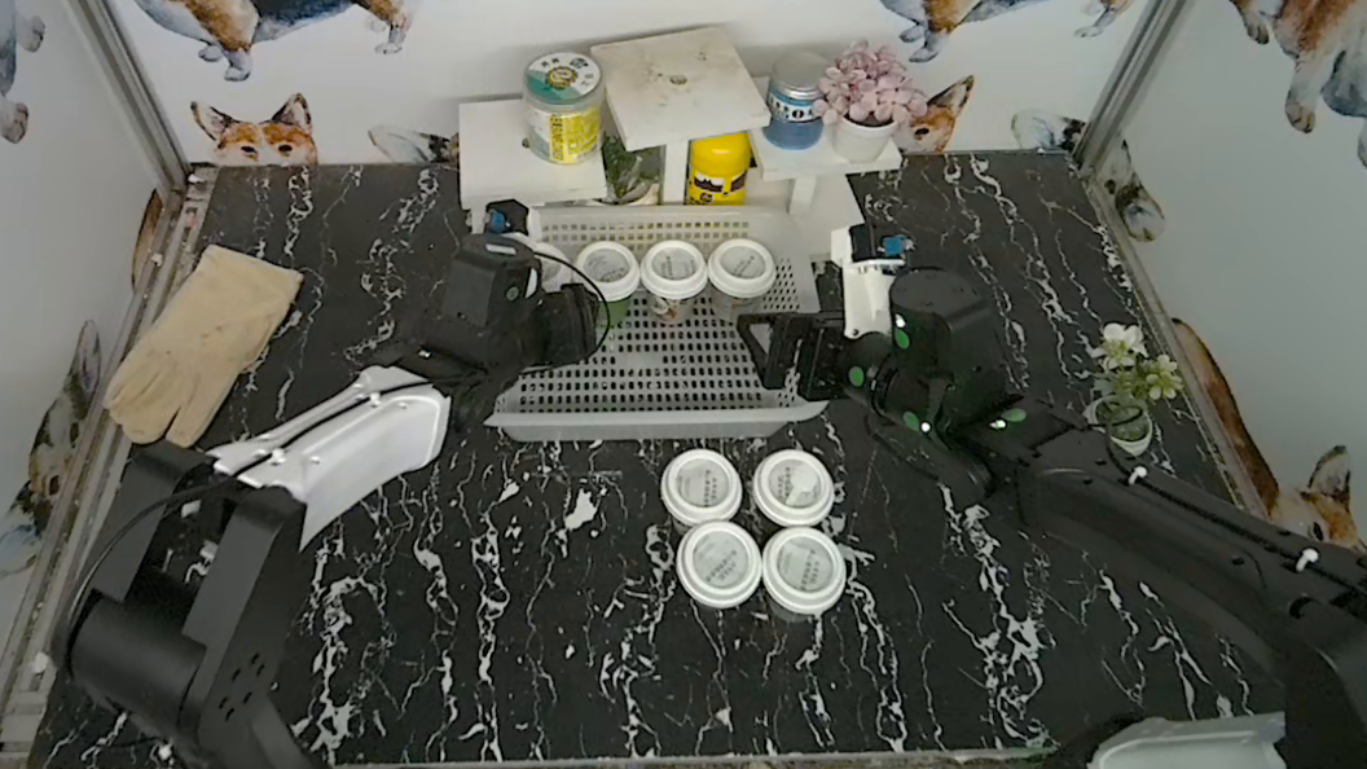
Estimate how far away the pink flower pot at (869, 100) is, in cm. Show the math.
Endpoints: (833, 135), (905, 64)
True span ≈ 9.6 cm
Span in the image = √((905 - 833)² + (135 - 64)²) = 101 px
Focal length ≈ 970 px
Distance from the camera = focal length · true span / span in the image = 970 · 9.6 / 101 = 92.2 cm
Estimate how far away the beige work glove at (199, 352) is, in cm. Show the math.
Endpoints: (129, 442), (269, 261)
True span ≈ 24.7 cm
Span in the image = √((269 - 129)² + (442 - 261)²) = 229 px
Distance from the camera = focal length · true span / span in the image = 970 · 24.7 / 229 = 104.6 cm
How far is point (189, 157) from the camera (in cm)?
125.6
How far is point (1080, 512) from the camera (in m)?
0.579
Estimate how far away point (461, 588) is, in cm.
89.4
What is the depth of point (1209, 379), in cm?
106.5
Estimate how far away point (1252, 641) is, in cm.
48.6
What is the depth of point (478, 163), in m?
1.028
